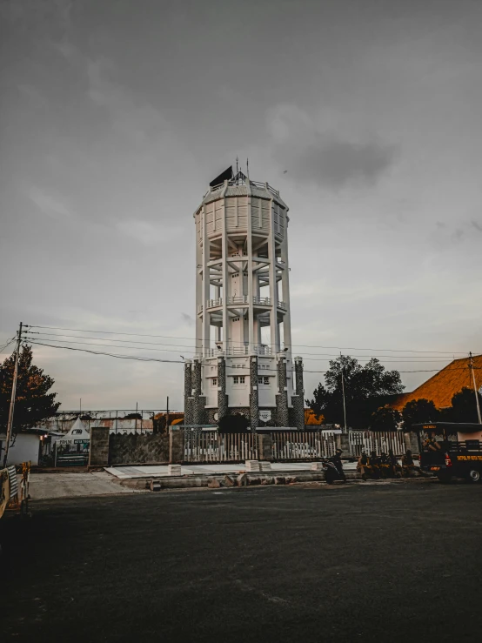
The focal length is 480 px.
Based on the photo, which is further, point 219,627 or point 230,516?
point 230,516

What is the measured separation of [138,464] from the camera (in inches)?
1118

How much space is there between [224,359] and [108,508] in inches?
1458

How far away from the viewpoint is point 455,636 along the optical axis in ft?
13.1

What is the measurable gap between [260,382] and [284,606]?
152 feet

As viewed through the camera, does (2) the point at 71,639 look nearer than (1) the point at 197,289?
Yes

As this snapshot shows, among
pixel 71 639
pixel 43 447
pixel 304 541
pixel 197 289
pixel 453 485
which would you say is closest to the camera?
pixel 71 639

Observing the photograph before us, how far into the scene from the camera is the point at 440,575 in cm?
580

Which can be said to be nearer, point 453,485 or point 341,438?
point 453,485

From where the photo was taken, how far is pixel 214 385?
50969mm

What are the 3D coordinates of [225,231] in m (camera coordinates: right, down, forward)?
(-1.66, -9.84, 52.41)

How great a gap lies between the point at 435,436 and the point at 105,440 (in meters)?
17.7

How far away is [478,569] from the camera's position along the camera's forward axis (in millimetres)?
6074

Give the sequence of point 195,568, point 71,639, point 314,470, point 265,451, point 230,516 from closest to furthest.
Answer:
point 71,639, point 195,568, point 230,516, point 314,470, point 265,451

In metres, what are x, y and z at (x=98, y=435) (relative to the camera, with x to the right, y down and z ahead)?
(-8.18, 6.56, 27.73)

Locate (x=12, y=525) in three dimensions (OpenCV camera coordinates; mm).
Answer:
(-4734, 4238, 9992)

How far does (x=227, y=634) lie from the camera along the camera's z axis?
409 cm

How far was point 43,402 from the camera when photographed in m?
42.6

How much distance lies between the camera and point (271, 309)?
5184 cm

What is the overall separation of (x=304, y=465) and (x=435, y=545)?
20968 millimetres

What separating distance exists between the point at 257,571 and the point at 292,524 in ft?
12.7

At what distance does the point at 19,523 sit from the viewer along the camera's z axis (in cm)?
1035

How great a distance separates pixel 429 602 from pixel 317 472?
18043 millimetres
